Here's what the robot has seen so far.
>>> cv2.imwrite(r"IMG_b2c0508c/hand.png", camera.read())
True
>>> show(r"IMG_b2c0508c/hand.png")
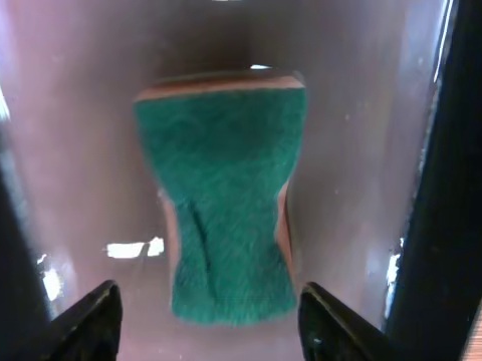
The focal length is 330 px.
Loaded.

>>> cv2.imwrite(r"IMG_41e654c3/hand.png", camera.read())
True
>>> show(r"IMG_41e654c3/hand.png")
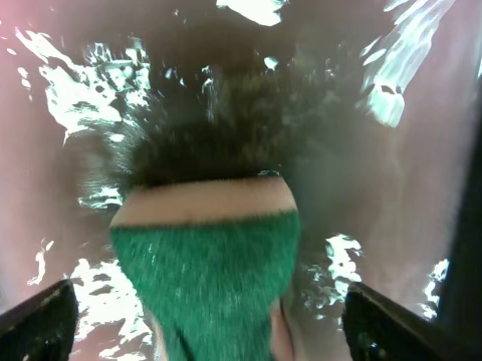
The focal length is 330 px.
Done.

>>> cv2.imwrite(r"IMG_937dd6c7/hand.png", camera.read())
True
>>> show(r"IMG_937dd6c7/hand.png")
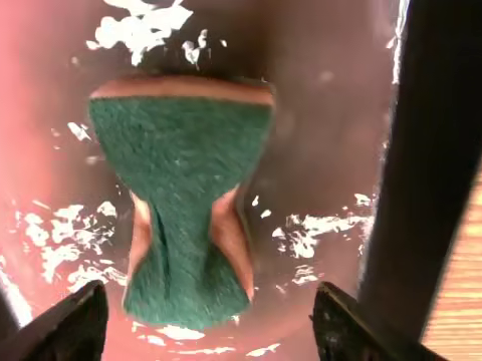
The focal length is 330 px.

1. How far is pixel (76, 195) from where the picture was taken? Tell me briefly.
Looks like 13 centimeters.
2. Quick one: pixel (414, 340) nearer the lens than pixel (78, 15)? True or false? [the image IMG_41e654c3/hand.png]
true
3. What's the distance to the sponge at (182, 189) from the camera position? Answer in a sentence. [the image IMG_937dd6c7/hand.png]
I'd say 10 centimeters.
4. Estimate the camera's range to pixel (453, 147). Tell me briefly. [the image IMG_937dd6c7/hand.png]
10 centimeters from the camera.
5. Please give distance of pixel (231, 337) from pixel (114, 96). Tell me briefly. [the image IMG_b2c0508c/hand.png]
Just about 13 centimeters.
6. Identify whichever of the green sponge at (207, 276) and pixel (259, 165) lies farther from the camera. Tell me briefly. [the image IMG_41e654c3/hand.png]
Pixel (259, 165).
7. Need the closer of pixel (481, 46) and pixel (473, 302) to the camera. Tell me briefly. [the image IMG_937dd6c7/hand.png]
Pixel (481, 46), I think.
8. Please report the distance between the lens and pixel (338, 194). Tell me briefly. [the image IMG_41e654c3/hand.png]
12 centimeters or so.
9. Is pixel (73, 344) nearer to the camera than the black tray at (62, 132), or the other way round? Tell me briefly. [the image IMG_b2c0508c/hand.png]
Pixel (73, 344), I think.
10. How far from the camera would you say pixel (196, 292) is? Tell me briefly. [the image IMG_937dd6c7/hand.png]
Estimated at 11 centimeters.
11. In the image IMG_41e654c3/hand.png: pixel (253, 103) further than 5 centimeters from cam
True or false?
true
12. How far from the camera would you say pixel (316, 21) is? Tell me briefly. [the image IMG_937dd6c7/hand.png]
Estimated at 11 centimeters.
